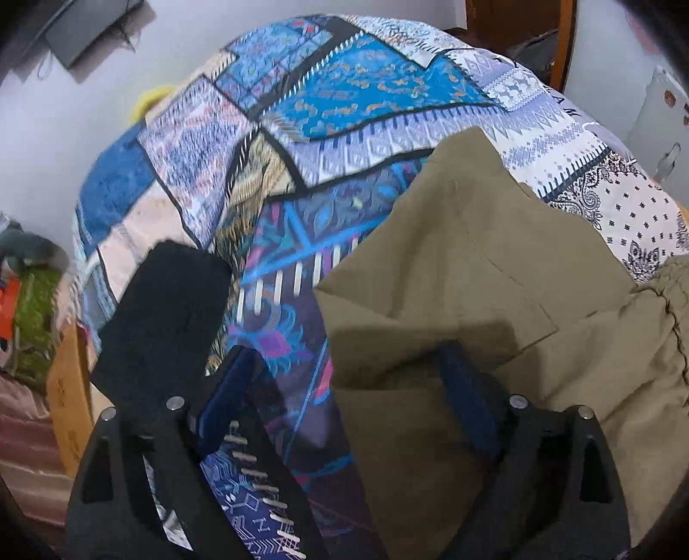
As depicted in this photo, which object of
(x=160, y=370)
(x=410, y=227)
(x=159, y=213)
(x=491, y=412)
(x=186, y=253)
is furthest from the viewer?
(x=159, y=213)

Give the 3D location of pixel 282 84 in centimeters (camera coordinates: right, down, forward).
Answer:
(-9.6, -29.4, 31.6)

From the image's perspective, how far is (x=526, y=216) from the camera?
125mm

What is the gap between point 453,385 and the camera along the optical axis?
0.088 metres

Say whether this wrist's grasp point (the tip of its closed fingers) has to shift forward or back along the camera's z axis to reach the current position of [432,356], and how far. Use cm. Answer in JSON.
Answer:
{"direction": "back", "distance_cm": 2.2}

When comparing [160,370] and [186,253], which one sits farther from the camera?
[186,253]

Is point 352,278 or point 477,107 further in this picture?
point 477,107

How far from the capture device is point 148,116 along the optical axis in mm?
340

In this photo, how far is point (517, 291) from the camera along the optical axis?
11.0 centimetres

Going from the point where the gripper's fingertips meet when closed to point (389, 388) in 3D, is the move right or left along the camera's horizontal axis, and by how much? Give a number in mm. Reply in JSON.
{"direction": "right", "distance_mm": 19}

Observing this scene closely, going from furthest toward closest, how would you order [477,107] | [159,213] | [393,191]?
[159,213] > [477,107] > [393,191]

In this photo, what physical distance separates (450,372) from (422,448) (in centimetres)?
3.3

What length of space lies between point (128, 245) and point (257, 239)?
1.124 feet

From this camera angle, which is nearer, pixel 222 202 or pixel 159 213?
pixel 222 202

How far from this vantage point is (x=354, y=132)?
0.543ft

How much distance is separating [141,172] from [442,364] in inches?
18.89

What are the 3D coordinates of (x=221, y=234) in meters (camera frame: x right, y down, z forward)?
(-0.121, -0.041, 0.235)

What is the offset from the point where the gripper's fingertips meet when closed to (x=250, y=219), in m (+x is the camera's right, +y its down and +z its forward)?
(-0.058, -0.070, 0.022)

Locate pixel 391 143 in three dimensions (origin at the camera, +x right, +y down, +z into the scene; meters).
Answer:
(0.030, -0.089, 0.158)

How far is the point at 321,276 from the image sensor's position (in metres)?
0.124

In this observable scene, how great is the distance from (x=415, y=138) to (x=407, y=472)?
194 millimetres

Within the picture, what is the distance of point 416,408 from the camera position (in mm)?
97

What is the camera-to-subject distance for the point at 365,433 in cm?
9.7

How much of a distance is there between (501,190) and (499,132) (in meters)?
0.108

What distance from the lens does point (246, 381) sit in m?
0.097

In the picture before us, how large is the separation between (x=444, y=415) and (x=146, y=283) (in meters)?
0.347

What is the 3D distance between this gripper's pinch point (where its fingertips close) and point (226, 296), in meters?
0.101
